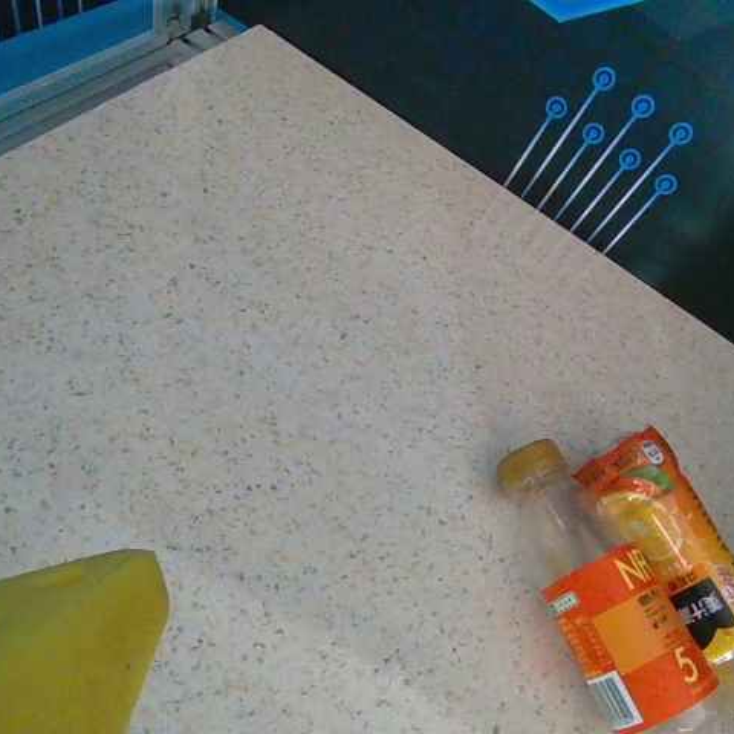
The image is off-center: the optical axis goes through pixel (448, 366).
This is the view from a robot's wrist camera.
Question: Could you work out the 3D offset from the gripper's fingertips to the orange label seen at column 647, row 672? Three numbers please, in centimeters, along the camera axes: x right, y down, z forward.
Answer: (9.3, 10.9, 18.4)

